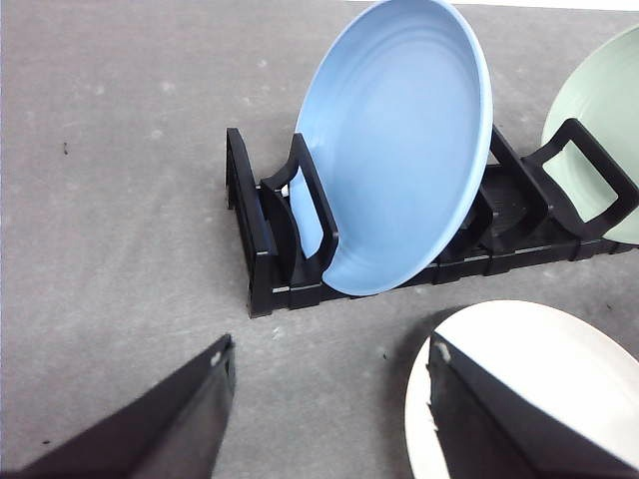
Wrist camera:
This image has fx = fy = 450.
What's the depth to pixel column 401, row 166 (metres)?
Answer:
0.316 metres
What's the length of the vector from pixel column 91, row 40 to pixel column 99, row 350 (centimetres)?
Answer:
38.4 centimetres
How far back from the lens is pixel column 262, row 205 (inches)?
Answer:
15.1 inches
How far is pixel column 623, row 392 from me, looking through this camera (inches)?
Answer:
13.6 inches
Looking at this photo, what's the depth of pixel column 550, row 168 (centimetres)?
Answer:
46.3 centimetres
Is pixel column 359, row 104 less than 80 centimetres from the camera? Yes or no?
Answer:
Yes
